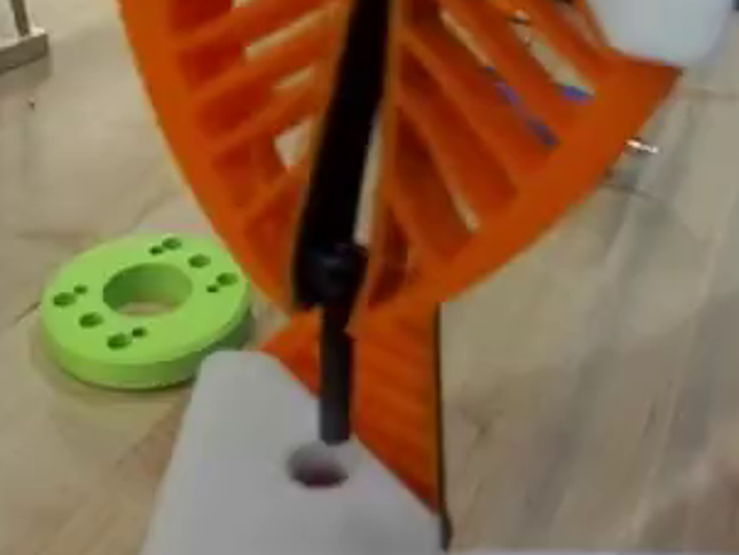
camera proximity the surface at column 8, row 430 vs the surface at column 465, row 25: the surface at column 465, row 25
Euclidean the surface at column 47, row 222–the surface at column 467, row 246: 15 inches
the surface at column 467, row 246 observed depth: 6 inches
